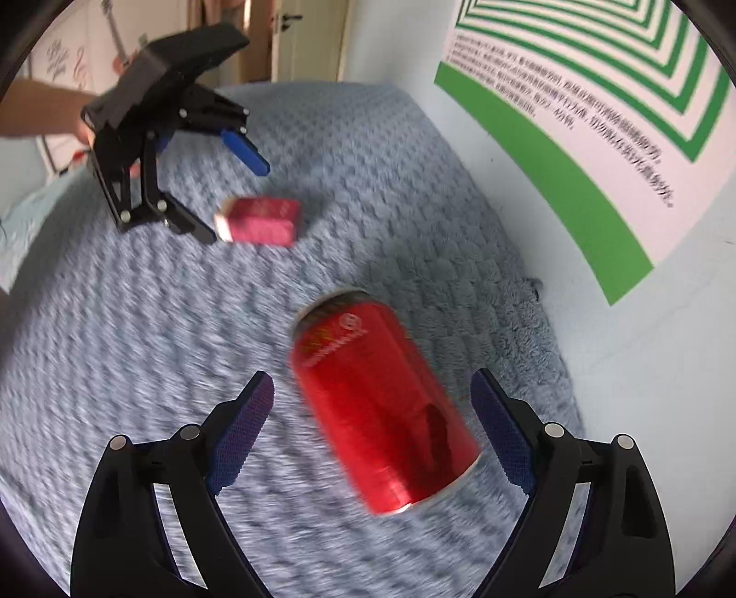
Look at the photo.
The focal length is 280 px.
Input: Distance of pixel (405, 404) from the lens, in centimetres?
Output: Its depth is about 11.0 cm.
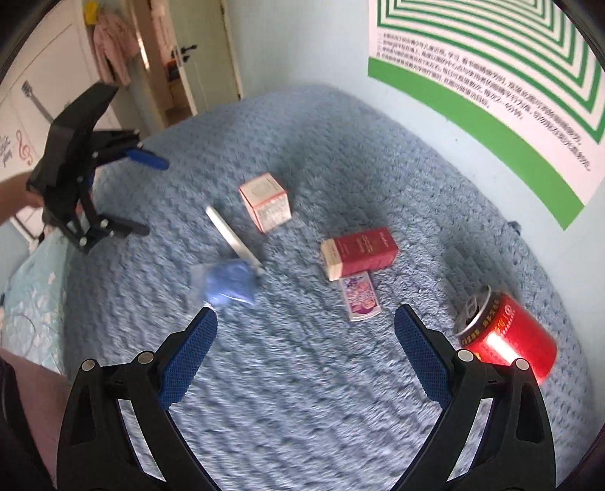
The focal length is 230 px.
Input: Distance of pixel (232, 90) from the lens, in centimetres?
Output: Its depth is about 172.7 cm.
